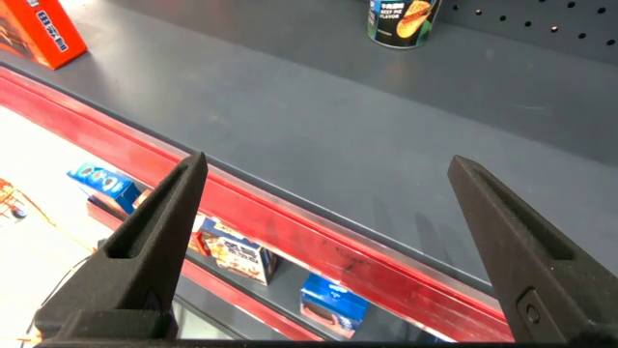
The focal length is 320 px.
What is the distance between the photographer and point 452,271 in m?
0.203

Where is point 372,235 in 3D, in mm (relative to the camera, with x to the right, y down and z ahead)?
(44, 42, 216)

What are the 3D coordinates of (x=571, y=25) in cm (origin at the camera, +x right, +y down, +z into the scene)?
(29.5, -16.7, 34.9)

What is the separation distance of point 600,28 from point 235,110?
40.1 cm

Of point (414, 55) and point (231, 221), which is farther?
point (414, 55)

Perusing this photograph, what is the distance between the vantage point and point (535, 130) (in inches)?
10.85

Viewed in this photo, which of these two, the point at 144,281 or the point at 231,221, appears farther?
the point at 231,221

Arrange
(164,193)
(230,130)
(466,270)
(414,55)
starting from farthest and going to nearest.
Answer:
(414,55) > (230,130) > (466,270) > (164,193)

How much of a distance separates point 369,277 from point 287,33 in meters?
0.280

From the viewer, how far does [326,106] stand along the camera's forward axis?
0.288 meters

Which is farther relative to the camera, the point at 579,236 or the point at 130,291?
the point at 579,236

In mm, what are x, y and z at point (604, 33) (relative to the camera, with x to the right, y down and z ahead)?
(325, -154, 341)

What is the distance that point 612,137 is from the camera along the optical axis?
271 mm

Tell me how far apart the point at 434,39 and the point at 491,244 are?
32.8 cm

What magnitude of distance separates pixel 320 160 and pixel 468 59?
217 mm

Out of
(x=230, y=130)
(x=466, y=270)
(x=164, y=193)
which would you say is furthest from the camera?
(x=230, y=130)

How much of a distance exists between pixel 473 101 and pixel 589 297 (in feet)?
0.870

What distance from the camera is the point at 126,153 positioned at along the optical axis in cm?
26.6

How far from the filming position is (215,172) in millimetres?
238

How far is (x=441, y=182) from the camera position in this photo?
0.242 meters

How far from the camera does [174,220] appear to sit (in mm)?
92

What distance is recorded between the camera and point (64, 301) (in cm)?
6.5

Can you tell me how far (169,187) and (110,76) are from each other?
0.876ft
